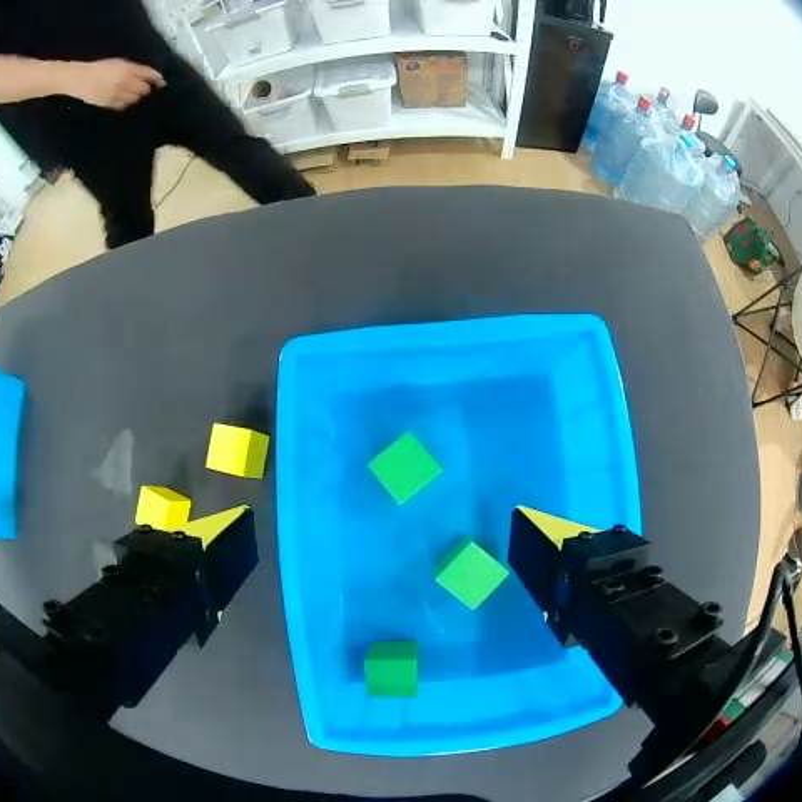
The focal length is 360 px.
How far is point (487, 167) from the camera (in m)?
1.177
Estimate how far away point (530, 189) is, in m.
0.272
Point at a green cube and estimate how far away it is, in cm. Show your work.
Position in the image: (405, 466)
Opposite edges: (387, 446), (422, 489)
Apparent size = √((422 - 387)² + (489 - 446)²) = 55 px
True size ≈ 2.9 cm
Depth = focal length · true size / apparent size = 360 · 2.9 / 55 = 19.0 cm
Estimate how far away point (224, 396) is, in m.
0.244
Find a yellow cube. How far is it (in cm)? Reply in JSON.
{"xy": [238, 451], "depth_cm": 20.1}
